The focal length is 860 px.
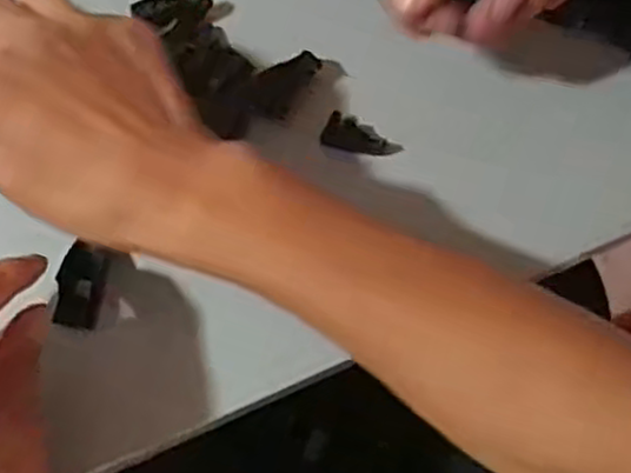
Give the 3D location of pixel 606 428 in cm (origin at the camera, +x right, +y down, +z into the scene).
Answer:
(9.7, 6.4, 29.1)

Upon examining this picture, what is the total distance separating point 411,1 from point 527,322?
137 mm

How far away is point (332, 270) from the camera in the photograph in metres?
0.309

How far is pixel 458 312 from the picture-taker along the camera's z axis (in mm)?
306

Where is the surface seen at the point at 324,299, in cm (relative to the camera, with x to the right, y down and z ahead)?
(0.3, 2.3, 31.2)

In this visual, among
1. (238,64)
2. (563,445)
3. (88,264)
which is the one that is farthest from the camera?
(238,64)

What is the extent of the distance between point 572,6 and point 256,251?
22.7cm

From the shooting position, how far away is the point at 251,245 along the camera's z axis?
1.005 feet

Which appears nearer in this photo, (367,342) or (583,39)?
(367,342)

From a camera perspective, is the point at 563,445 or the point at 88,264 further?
the point at 88,264

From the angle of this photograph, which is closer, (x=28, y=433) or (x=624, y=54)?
(x=28, y=433)

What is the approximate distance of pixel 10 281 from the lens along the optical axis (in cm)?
31.7

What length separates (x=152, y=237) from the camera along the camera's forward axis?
12.12 inches

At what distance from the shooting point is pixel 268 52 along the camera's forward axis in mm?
422

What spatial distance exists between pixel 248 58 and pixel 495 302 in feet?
0.616

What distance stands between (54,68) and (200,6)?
133mm

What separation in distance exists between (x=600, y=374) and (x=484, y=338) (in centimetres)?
4.0

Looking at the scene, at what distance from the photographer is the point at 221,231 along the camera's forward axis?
0.305m

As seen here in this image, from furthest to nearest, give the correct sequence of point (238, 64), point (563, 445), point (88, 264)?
point (238, 64) > point (88, 264) > point (563, 445)

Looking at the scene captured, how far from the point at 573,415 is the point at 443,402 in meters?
0.046

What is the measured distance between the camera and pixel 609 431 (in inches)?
11.46

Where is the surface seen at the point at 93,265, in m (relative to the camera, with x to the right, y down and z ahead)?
(-0.097, 0.012, 0.376)

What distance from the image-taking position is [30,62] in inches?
11.89
